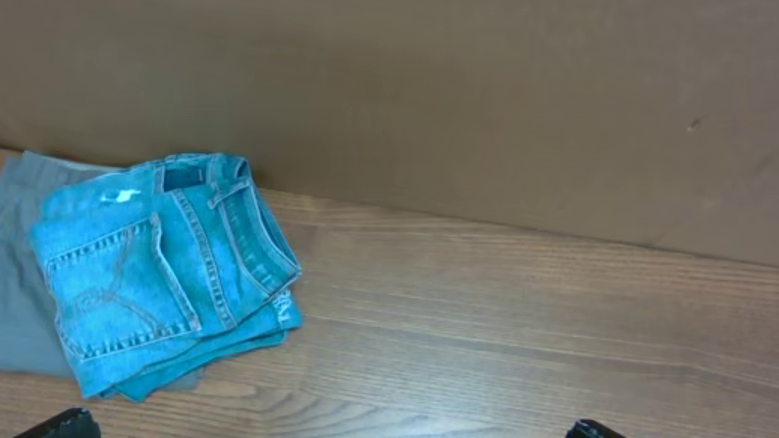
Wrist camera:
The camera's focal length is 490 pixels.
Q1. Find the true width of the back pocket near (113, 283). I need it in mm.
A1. 122 mm

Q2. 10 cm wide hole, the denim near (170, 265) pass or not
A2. No

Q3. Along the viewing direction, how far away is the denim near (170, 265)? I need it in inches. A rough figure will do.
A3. 19 in

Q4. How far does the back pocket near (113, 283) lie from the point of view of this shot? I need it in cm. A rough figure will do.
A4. 49 cm

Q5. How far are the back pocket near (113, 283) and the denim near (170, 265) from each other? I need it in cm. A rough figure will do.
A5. 6 cm

